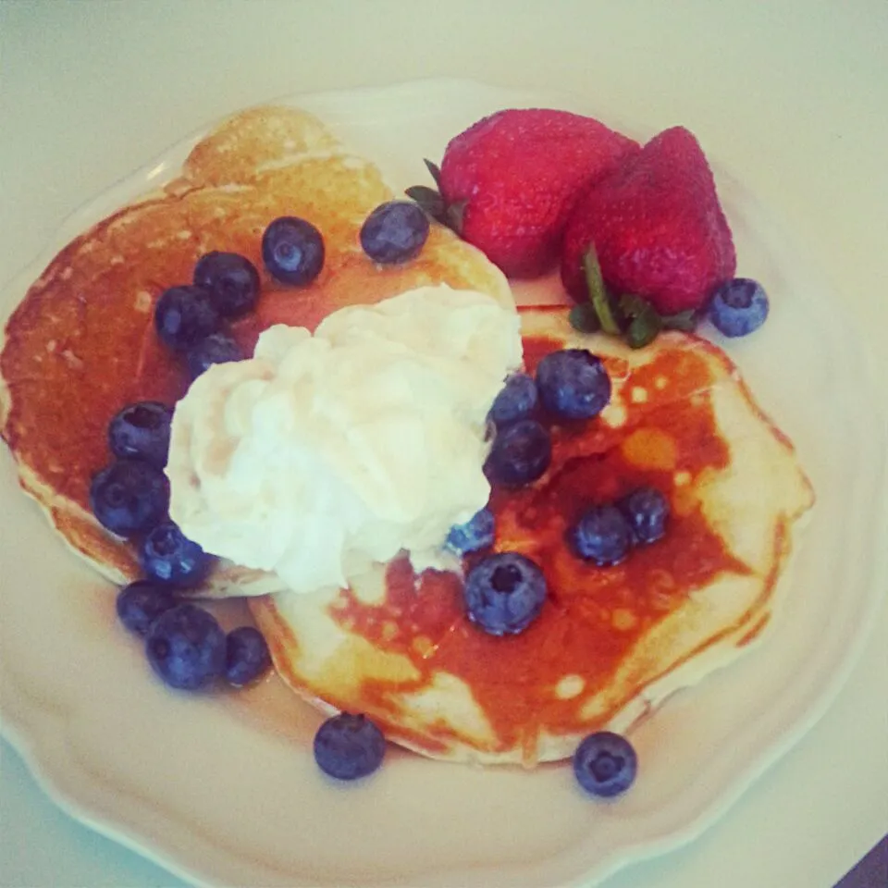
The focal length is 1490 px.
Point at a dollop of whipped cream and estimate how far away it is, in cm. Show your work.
Location: (344, 438)
Edges: (183, 530), (519, 336)
Span in the image = sqrt((519 - 183)**2 + (530 - 336)**2) = 388 px
True span ~ 7.1 cm
Depth = focal length * true span / span in the image = 1490 * 7.1 / 388 = 27.3 cm
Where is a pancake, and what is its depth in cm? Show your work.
Location: (587, 605)
Edges: (324, 707), (782, 434)
Span in the image = sqrt((782 - 324)**2 + (707 - 434)**2) = 533 px
True span ~ 10.1 cm
Depth = focal length * true span / span in the image = 1490 * 10.1 / 533 = 28.2 cm
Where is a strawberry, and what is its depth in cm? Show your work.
Location: (521, 182)
Edges: (452, 227), (608, 129)
Span in the image = sqrt((608 - 452)**2 + (227 - 129)**2) = 184 px
True span ~ 3.9 cm
Depth = focal length * true span / span in the image = 1490 * 3.9 / 184 = 31.6 cm
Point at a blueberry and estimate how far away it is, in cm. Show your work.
Location: (186, 647)
Edges: (170, 609), (203, 687)
Span in the image = sqrt((203 - 170)**2 + (687 - 609)**2) = 85 px
True span ~ 1.5 cm
Depth = focal length * true span / span in the image = 1490 * 1.5 / 85 = 26.3 cm
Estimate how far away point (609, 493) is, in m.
0.288
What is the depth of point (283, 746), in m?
0.271
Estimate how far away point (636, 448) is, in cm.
29.3
